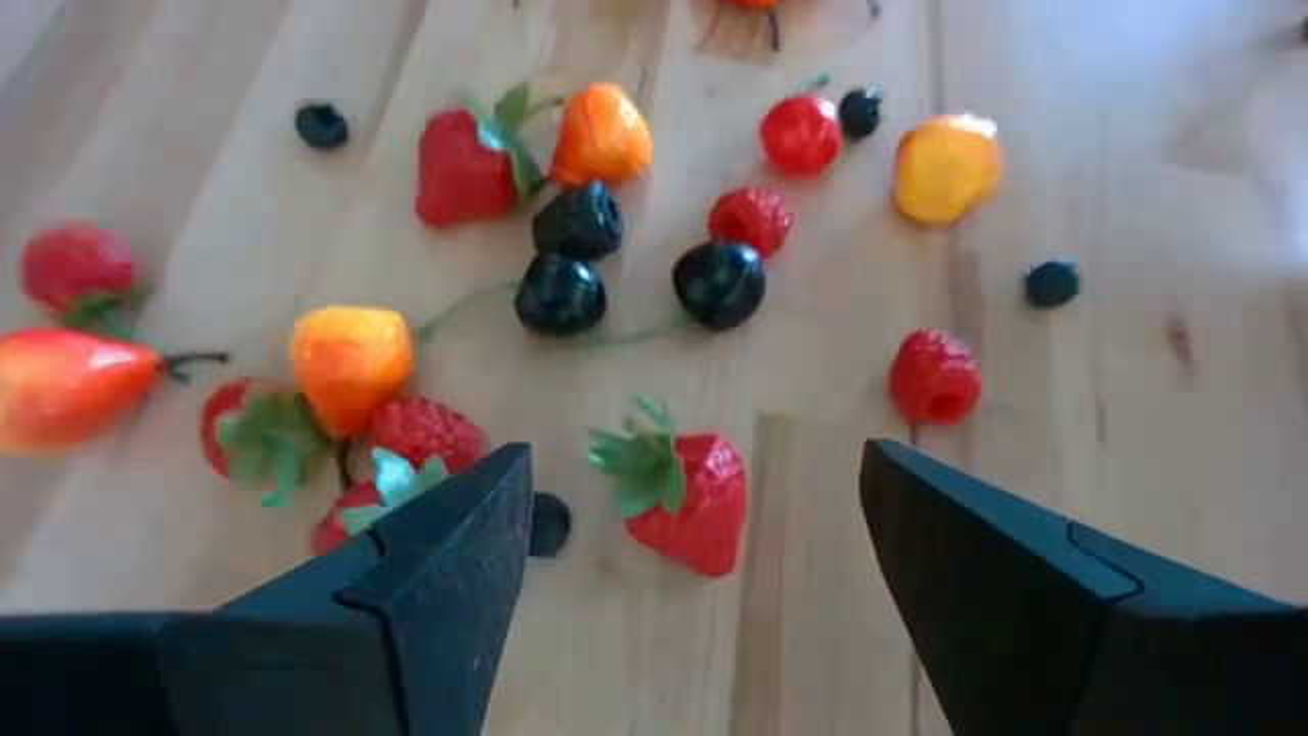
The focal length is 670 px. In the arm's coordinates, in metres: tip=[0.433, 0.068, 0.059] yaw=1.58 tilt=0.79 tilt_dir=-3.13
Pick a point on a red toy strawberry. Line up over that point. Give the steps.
Red toy strawberry: pixel (675, 471)
Where the gripper would land: (697, 532)
Gap right in the image ≈ -0.006 m
Gap up in the image ≈ 0.012 m
Image right, in the arm's axes = (cos(yaw), sin(yaw)) = (cos(1.58), sin(1.58)) = (-0.009, 1.000)
Image up, in the arm's axes = (-sin(yaw), cos(yaw)) = (-1.000, -0.009)
Move = gap right * image right + gap up * image up = -0.006 * (-0.009, 1.000) + 0.012 * (-1.000, -0.009) = (-0.012, -0.006) m
Goal = tip + move = (0.433, 0.068) + (-0.012, -0.006) = (0.421, 0.062) m
Length of the move = sqrt((-0.012)^2 + (-0.006)^2) = 0.013 m
Lined up to begin with (within 0.02 m)? 0.013 < 0.02, so yes
